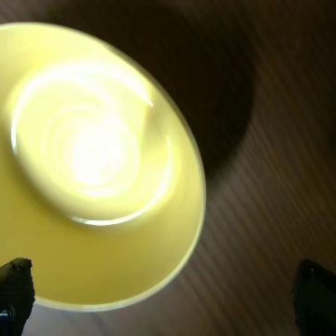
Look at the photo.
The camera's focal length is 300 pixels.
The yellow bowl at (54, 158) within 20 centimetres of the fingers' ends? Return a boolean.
true
